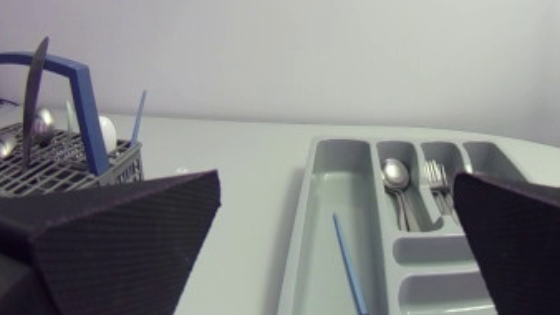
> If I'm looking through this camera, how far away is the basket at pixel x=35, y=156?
Approximately 313 mm.
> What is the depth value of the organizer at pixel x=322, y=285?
The camera is 342 mm from the organizer at pixel x=322, y=285.
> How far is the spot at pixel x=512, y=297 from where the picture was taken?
The camera is 66 mm from the spot at pixel x=512, y=297.
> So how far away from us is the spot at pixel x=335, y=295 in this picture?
Depth: 329 mm.
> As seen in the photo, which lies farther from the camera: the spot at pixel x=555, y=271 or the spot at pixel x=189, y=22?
The farther one is the spot at pixel x=189, y=22.
